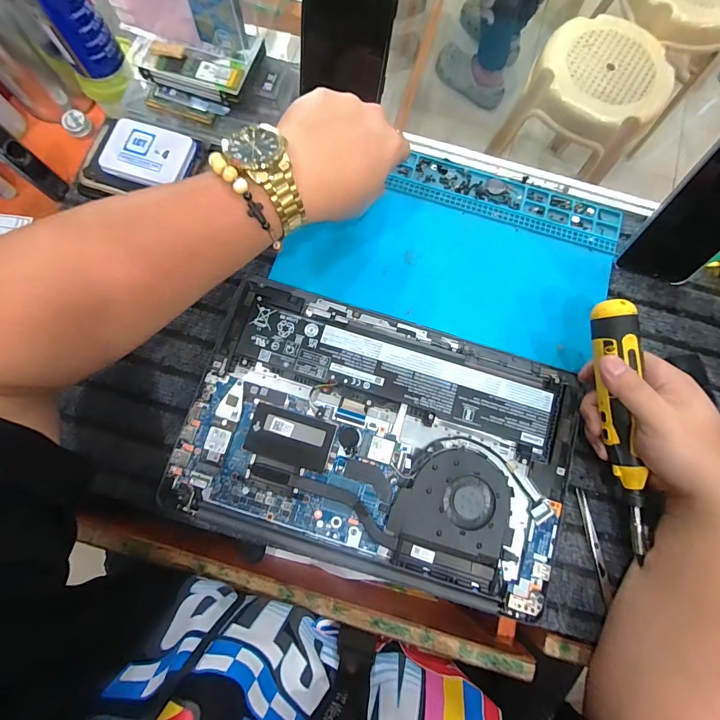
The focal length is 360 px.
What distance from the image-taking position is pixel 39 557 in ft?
0.671

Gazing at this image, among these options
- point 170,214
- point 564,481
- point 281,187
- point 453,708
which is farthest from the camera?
point 564,481

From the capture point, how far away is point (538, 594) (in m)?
0.324

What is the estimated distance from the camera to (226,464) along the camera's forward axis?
33.5 centimetres

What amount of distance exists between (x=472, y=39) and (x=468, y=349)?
4.950 feet

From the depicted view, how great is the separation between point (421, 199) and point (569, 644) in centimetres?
46.0

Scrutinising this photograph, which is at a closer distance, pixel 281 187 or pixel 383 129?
pixel 281 187

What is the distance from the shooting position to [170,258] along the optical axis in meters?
0.225

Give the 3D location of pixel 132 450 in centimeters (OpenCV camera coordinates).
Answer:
(-22.0, 8.8, 35.2)

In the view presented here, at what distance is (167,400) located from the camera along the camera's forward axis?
0.361 metres

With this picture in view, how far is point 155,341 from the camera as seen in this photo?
36.8 centimetres

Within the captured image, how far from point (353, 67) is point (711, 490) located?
478 millimetres

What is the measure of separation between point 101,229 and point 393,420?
264mm

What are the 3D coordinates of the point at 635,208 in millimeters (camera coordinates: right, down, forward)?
(312, -171, 411)

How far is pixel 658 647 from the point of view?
281mm

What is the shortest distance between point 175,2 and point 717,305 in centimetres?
61.3

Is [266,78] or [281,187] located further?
[266,78]

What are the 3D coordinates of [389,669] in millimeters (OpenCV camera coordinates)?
(24, 253, 297)

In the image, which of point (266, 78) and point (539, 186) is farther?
point (539, 186)

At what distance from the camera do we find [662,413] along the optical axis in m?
0.279

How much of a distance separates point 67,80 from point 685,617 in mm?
758

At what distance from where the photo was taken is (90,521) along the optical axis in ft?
1.113

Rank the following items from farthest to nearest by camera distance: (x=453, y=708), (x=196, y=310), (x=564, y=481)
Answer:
(x=196, y=310) > (x=564, y=481) > (x=453, y=708)
